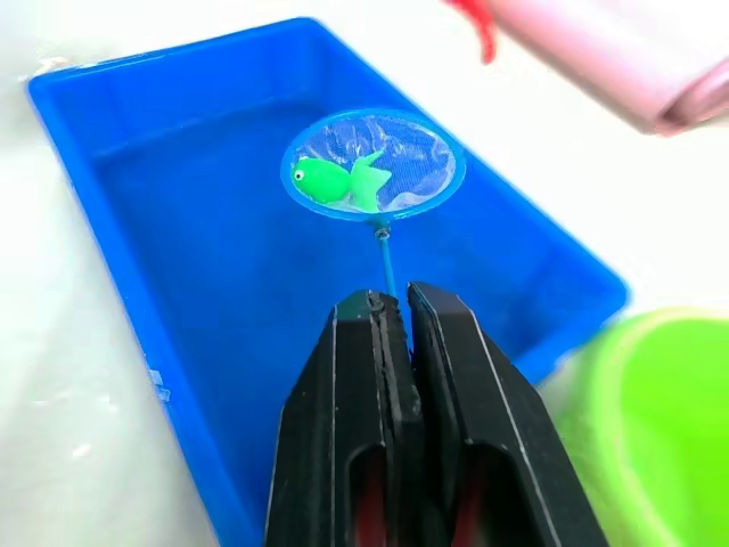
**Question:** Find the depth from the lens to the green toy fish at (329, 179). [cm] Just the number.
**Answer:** 18.9

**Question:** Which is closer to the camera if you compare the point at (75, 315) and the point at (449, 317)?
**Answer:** point at (449, 317)

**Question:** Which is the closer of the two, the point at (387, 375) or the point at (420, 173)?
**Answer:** point at (387, 375)

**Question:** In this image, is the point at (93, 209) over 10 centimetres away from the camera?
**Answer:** Yes

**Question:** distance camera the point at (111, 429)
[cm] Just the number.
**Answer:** 20.4

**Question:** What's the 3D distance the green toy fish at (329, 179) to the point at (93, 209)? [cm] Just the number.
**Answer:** 11.0

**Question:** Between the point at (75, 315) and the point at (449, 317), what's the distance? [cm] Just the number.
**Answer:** 23.1

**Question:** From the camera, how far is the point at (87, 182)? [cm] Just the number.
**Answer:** 21.0

